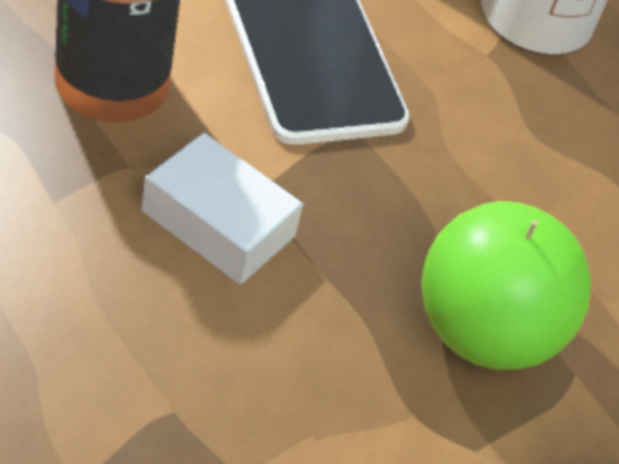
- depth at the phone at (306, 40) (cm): 70.1
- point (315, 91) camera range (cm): 67.9
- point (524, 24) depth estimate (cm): 72.0
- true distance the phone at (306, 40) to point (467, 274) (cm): 19.7
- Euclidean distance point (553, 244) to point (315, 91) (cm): 17.1
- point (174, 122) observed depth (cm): 66.1
